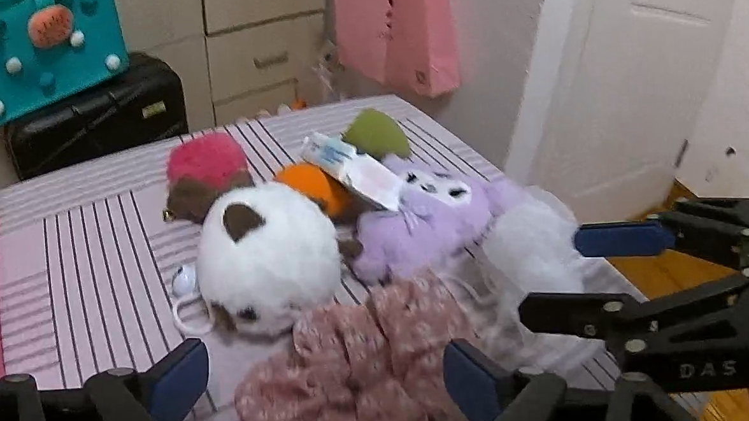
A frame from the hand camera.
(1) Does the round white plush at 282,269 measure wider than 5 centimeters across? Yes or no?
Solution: yes
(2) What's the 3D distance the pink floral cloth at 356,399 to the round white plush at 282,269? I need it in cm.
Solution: Close to 6.4 centimeters.
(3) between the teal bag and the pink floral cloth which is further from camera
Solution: That's the teal bag.
